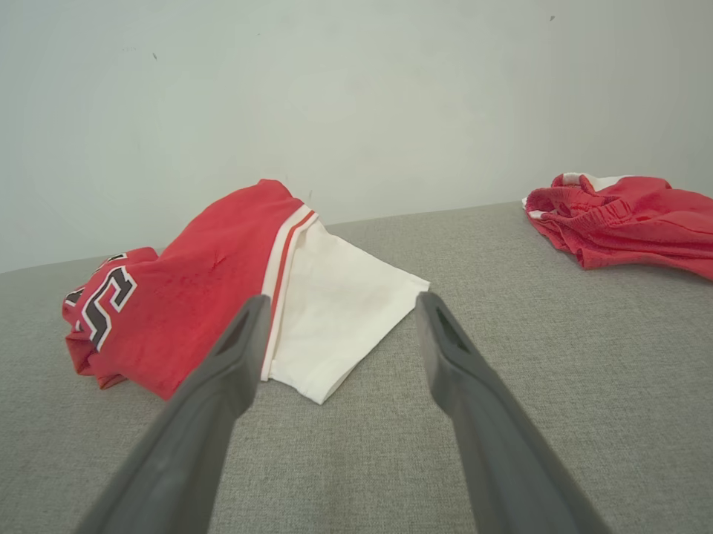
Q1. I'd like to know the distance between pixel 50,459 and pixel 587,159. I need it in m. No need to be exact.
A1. 0.73 meters

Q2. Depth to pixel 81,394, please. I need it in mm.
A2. 250 millimeters

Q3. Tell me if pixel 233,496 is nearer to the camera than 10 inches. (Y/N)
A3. Y

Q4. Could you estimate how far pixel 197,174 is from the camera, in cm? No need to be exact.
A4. 63 centimeters

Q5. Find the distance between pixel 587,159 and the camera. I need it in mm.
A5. 585 millimeters

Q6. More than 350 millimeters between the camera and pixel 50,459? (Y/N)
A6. N

